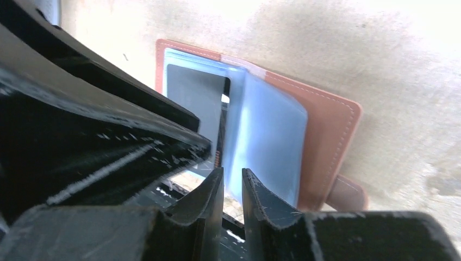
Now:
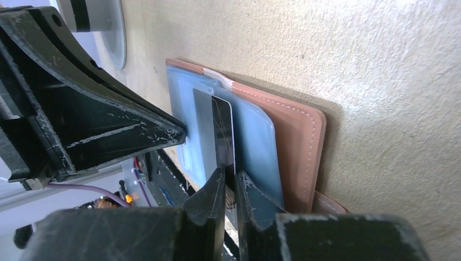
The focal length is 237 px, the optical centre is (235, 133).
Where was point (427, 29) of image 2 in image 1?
out of view
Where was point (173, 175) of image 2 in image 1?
hidden
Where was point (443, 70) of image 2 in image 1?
out of view
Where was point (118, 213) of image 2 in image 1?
on the gripper
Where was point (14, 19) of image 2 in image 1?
out of view
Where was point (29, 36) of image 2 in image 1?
out of view
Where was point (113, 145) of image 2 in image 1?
moved
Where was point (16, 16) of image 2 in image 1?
out of view
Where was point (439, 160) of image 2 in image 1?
out of view
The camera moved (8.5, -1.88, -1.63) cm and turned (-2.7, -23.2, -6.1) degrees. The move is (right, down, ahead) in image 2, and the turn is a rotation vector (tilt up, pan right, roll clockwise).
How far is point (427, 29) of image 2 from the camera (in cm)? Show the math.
In image 1: out of view, so can't triangulate
Depth by eye ~ 6.2 cm
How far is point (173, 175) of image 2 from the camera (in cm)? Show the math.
In image 1: hidden, so can't triangulate
Depth by eye ~ 30.1 cm
